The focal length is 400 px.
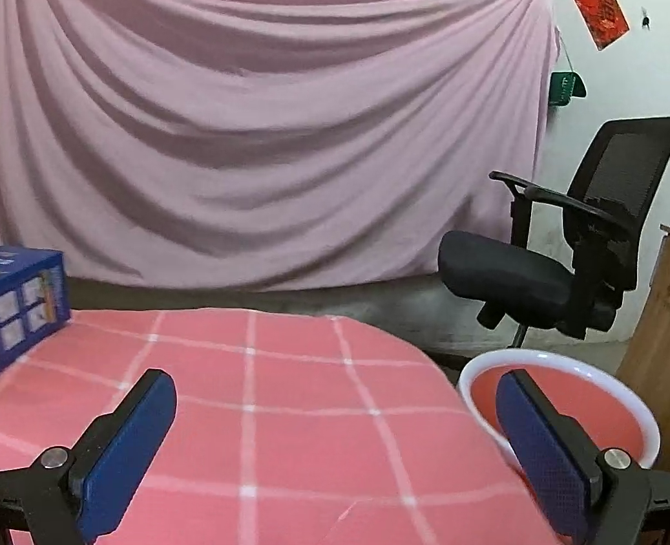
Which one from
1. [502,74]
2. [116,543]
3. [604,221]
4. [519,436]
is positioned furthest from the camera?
[502,74]

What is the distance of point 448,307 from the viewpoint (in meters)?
1.433

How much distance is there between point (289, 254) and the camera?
1.161 meters

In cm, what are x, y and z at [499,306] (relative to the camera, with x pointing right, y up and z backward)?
(41.6, -8.8, -93.9)

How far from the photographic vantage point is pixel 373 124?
1110 millimetres

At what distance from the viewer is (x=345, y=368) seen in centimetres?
39.8

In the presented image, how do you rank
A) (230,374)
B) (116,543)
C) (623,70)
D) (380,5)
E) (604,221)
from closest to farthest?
(116,543) < (230,374) < (604,221) < (380,5) < (623,70)

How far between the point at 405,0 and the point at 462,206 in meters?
0.697

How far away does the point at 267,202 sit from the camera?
43.73 inches

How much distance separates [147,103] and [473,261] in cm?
93.4

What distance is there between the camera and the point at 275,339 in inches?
16.94

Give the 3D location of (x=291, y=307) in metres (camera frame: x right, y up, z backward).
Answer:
(-0.144, -0.116, -1.315)

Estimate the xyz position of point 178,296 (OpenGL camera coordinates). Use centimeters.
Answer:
(-50.8, -8.0, -122.0)

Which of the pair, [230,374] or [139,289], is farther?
[139,289]

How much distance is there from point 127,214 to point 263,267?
0.432m

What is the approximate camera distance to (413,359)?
1.461 feet

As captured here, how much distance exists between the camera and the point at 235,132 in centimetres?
101.5

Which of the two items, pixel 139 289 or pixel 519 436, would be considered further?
pixel 139 289

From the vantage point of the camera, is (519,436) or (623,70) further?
(623,70)

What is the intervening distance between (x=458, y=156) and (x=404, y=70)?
323 millimetres

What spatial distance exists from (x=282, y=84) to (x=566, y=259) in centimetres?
131.1

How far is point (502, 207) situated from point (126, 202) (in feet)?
3.915

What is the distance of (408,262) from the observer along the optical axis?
127.0cm
